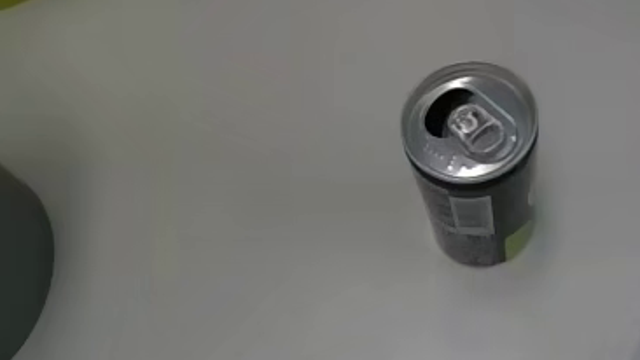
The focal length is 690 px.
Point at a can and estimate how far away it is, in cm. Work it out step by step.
Location: (471, 145)
Edge pixels: (411, 164), (534, 164)
Size in the image = 534 - 411 = 123 px
True size: about 4.7 cm
Distance from the camera = focal length * true size / size in the image = 690 * 4.7 / 123 = 26.4 cm
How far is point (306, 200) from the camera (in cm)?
37.8
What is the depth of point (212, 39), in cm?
42.7
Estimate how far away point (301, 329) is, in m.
0.355
